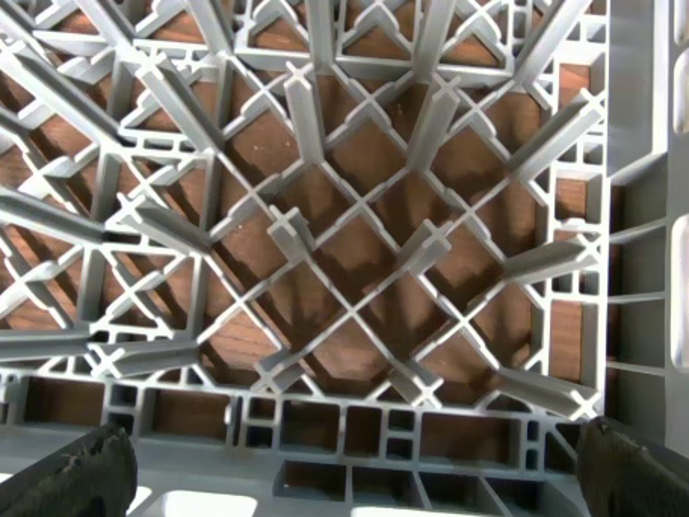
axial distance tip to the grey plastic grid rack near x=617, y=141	0.177 m.
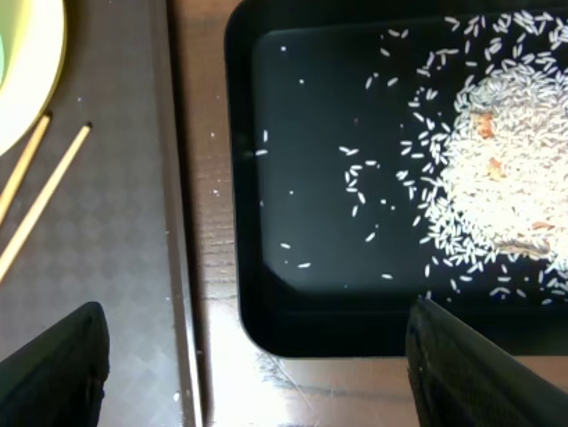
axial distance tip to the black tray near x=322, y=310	0.138 m.
